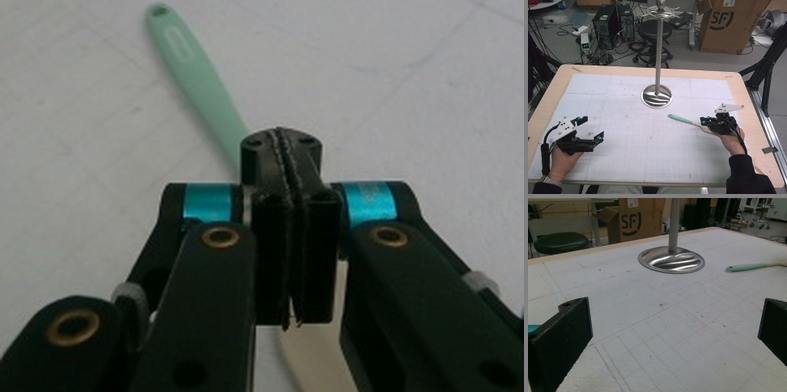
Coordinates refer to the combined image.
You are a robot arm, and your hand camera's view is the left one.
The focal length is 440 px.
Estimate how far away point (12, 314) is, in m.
0.14
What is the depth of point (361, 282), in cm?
6.6
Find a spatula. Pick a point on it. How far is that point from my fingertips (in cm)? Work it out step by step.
Where the fingertips would meet: pixel (265, 176), depth ≈ 11.2 cm
Spatula: pixel (194, 69), depth ≈ 19.0 cm
Ahead = object depth - fingertip depth = 19.0 - 11.2 = 7.8 cm
Right of the fingertips ≈ -2.5 cm
Down from the fingertips ≈ -4.2 cm
Straight-line distance = √(ahead² + right² + down²) = √(7.8² + (-2.5)² + (-4.2)²) = 9.2 cm
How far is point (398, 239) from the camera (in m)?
0.07
